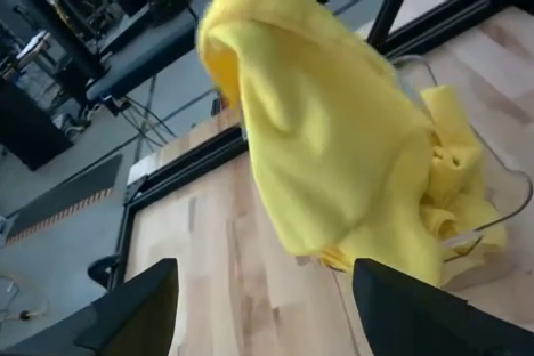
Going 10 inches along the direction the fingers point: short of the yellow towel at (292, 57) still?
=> No
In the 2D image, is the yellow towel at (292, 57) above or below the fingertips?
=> Above
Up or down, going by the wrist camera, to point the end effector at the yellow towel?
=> Up
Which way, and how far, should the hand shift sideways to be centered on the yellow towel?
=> Right: 1.1 inches
